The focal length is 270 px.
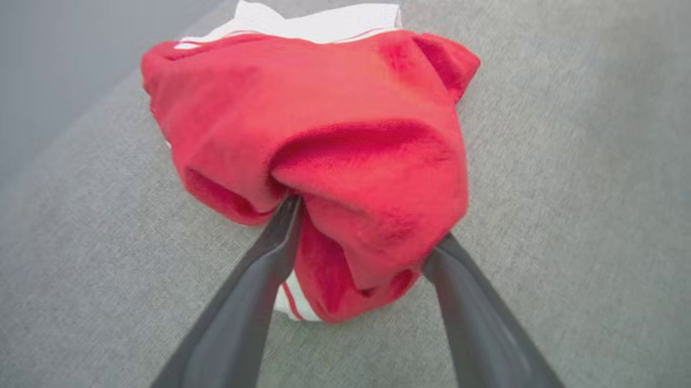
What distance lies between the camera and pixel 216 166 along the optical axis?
0.096 metres

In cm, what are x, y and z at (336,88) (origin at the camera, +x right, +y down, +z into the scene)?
(-0.3, -3.5, 9.4)

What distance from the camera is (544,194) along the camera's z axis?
15.8 centimetres

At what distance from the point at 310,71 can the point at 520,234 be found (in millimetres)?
144

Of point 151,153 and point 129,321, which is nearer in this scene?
point 129,321

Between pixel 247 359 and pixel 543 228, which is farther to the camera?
pixel 543 228

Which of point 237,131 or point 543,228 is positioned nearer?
point 237,131

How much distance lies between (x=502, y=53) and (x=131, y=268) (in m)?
0.298

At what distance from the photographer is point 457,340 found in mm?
65

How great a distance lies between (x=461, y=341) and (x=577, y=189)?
6.14 inches

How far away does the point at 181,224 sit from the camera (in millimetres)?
163

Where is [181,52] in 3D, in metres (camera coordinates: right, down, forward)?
(-0.104, -0.085, 0.163)

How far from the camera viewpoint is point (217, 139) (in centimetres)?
9.4

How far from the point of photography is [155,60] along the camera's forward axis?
0.158 m

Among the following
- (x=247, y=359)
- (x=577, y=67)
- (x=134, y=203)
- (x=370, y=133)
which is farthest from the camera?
(x=577, y=67)

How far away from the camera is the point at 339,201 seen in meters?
0.080

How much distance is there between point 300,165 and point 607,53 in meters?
0.274

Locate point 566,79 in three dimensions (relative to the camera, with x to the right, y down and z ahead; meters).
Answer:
(0.165, -0.080, 0.190)

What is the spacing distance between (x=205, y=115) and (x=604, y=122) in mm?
253

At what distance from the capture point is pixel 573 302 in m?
0.137

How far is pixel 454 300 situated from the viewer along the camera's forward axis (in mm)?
66

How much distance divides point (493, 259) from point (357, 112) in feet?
0.390

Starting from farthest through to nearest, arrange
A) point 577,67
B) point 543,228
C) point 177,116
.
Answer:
point 577,67, point 543,228, point 177,116
